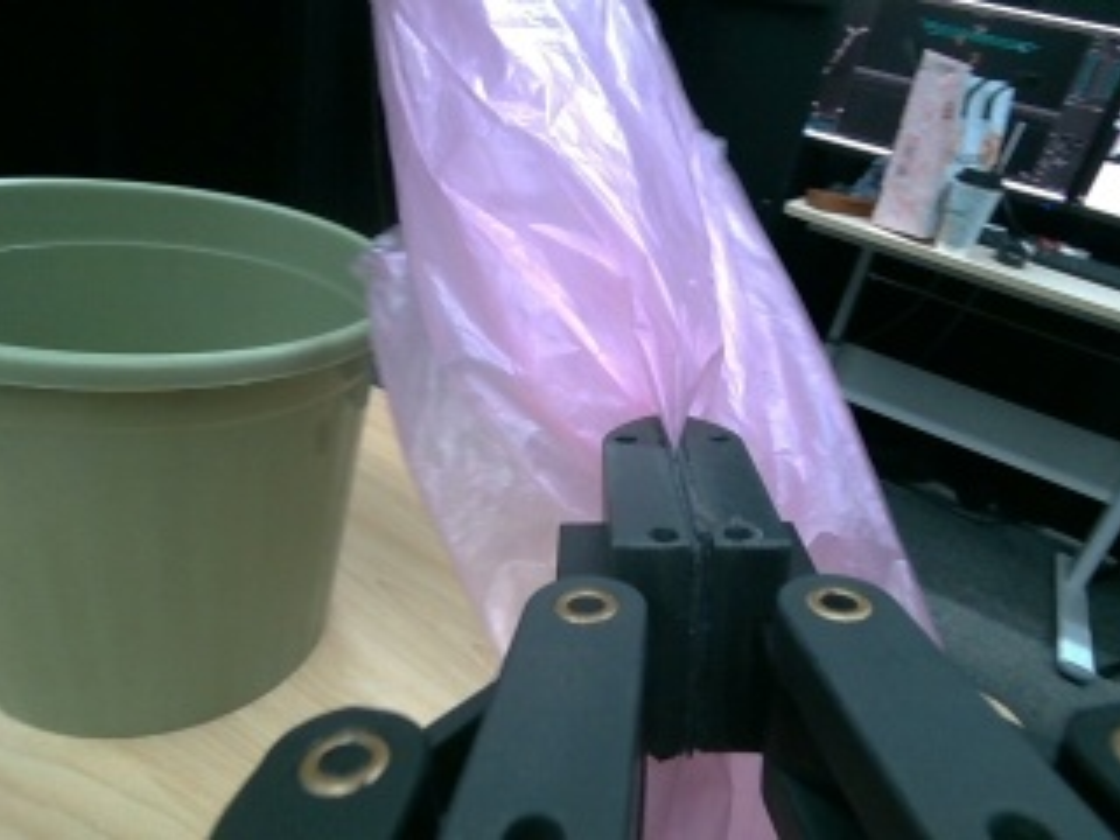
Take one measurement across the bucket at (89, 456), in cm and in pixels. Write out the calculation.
Actual span ≈ 26.8 cm
Opposite edges: (115, 183), (115, 736)
Span in pixels = 736 − 183 = 553 px
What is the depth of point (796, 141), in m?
1.60
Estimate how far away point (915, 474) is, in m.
2.16
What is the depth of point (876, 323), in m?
2.01
